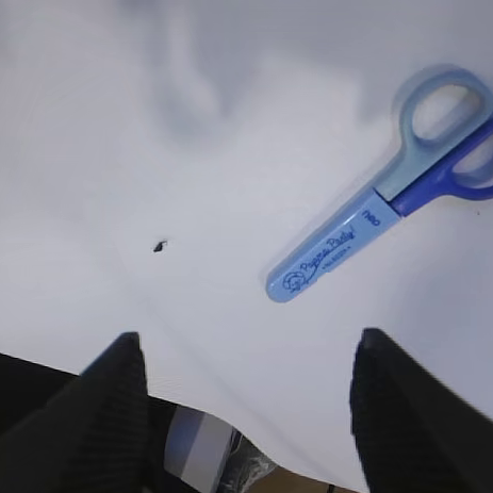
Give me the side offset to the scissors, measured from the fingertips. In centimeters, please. 7.1 centimeters right
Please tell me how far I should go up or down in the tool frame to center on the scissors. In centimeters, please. 1.0 centimeters up
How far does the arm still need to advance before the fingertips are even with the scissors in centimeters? ~9.6 centimeters
